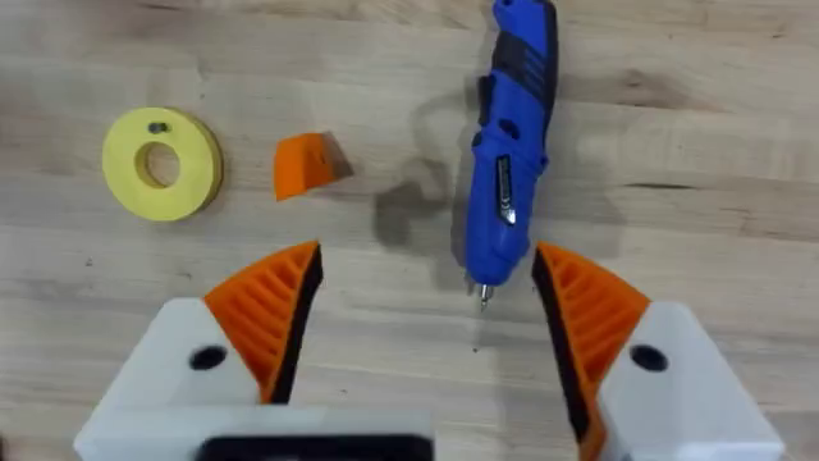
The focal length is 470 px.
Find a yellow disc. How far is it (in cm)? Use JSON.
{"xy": [158, 202], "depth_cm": 37.2}
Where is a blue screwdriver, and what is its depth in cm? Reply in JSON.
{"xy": [518, 85], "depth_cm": 32.2}
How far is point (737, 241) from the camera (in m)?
0.374
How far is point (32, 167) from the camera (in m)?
0.387
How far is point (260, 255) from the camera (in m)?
0.393
